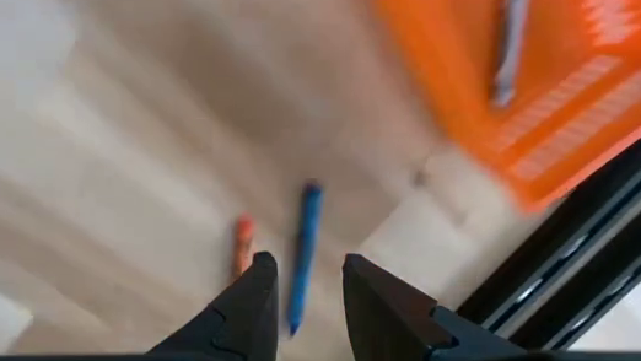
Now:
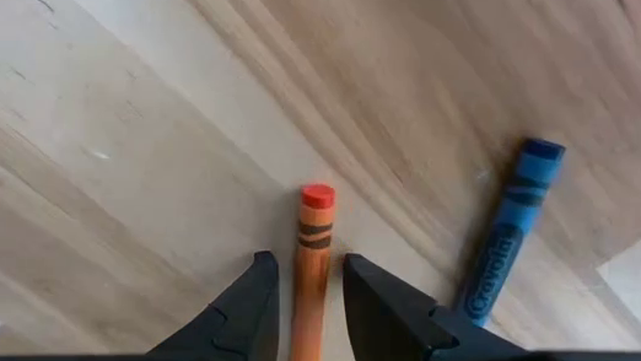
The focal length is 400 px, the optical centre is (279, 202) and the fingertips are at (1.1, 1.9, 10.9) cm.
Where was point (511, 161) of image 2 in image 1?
[303, 198]
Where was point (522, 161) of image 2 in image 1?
[307, 197]
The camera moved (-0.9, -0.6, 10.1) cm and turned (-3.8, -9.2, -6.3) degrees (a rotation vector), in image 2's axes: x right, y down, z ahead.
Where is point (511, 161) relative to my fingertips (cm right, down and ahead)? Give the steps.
Match in image 1: (303, 198)
Lens distortion: small
Corrected for the turn = (303, 198) rotated by (3.8, 9.2, 6.3) degrees = (370, 177)
Parallax in x = 370 - 511 = -141 px
Pixels from centre = 370 - 279 = 91 px
Depth = (focal length · move right - pixels from centre · move ahead) / parallax = (400 · (-0.9) - 91 · 10.1) / (-141) = (-360 - 919.1) / (-141) = -1279.1 / (-141) = 9.1 cm
Right of the camera = (x - centre x) · depth / focal length = (511 - 279) · 9.1 / 400 = 5.3 cm
Down from the camera = (y - centre y) · depth / focal length = (161 - 202) · 9.1 / 400 = -0.9 cm
From the fingertips = (right, down, depth) - fingertips = (5.3, -0.9, 9.1) - (1.1, 1.9, 10.9) = (4.2, -2.8, -1.8) cm
Would closing now pinch that exact spot? no
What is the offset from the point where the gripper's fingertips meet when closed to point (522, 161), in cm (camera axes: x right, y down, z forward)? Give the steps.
Match in image 1: (307, 197)
Lens distortion: small
Corrected for the turn = (307, 197) rotated by (3.8, 9.2, 6.3) degrees = (375, 177)
Parallax in x = 375 - 522 = -147 px
Pixels from centre = 375 - 279 = 96 px
Depth = (focal length · move right - pixels from centre · move ahead) / parallax = (400 · (-0.9) - 96 · 10.1) / (-147) = (-360 - 969.6) / (-147) = -1329.6 / (-147) = 9.0 cm
Right of the camera = (x - centre x) · depth / focal length = (522 - 279) · 9.0 / 400 = 5.5 cm
Down from the camera = (y - centre y) · depth / focal length = (161 - 202) · 9.0 / 400 = -0.9 cm
From the fingertips = (right, down, depth) - fingertips = (5.5, -0.9, 9.0) - (1.1, 1.9, 10.9) = (4.4, -2.8, -1.9) cm
Would closing now pinch that exact spot? no
